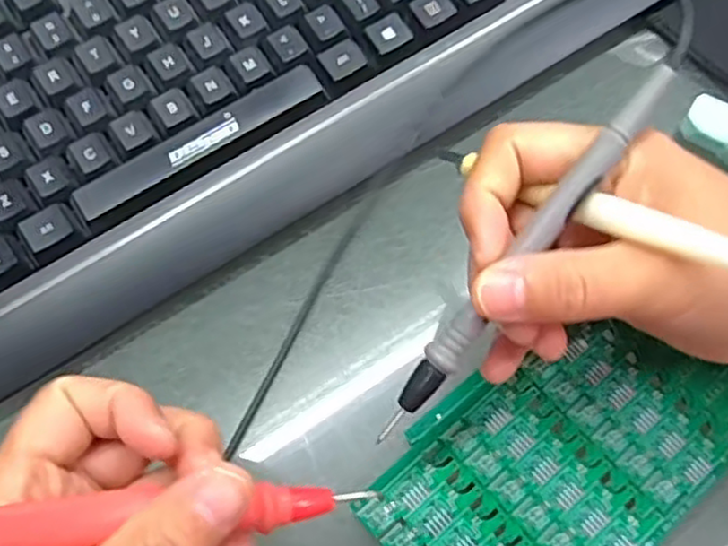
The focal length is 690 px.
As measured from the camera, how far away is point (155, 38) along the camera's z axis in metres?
0.310

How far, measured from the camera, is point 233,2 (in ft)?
1.038

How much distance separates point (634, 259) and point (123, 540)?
0.528ft

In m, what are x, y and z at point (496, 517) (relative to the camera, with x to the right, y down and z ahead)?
(0.050, 0.093, 0.254)

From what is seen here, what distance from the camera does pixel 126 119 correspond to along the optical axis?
30.0 centimetres

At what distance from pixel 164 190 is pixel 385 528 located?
0.537ft

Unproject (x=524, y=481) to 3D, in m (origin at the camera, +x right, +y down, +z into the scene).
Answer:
(0.062, 0.080, 0.258)

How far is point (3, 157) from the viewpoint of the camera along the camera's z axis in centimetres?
29.1

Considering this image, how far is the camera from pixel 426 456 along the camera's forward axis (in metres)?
0.263

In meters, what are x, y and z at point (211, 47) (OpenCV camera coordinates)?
(-0.065, -0.096, 0.309)

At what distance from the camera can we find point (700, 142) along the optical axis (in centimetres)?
32.1

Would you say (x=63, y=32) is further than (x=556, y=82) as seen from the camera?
No

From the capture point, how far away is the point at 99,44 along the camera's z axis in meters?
0.308

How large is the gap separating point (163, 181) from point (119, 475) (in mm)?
126

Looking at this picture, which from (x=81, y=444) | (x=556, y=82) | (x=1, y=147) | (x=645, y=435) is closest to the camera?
(x=81, y=444)

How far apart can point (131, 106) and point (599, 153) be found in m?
0.194

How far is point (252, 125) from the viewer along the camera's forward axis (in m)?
0.301

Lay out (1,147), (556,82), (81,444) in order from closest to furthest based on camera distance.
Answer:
1. (81,444)
2. (1,147)
3. (556,82)

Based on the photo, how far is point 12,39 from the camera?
0.307 metres

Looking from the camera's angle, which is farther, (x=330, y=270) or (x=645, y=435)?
(x=330, y=270)

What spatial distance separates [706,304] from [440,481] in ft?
0.378

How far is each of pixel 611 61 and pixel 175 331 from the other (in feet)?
0.808
